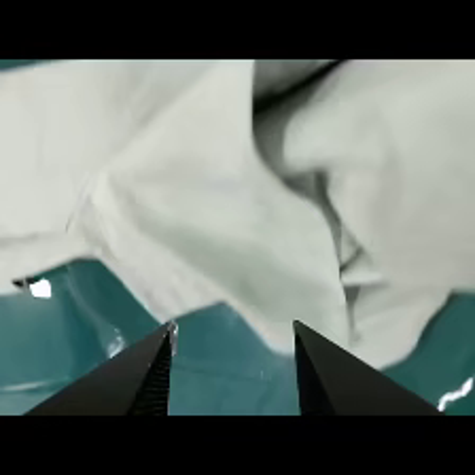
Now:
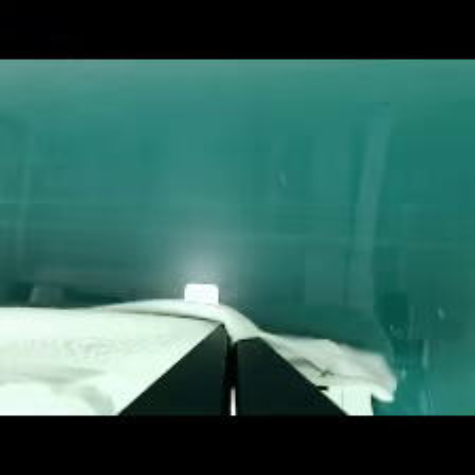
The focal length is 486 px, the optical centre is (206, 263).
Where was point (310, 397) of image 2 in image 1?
on the gripper
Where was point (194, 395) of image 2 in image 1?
on the gripper
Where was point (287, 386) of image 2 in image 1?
on the gripper
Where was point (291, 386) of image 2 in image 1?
on the gripper
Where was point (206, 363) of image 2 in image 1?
on the gripper
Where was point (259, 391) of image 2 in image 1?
on the gripper
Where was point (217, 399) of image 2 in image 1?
on the gripper
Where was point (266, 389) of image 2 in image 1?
on the gripper
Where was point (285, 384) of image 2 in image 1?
on the gripper
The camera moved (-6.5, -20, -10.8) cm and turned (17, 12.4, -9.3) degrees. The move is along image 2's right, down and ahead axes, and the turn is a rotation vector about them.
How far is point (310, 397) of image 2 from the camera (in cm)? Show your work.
In image 1: it moves with the camera, so can't triangulate
Depth ≈ 11.0 cm
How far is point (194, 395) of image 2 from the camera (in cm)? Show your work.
In image 1: it moves with the camera, so can't triangulate
Depth ≈ 11.2 cm
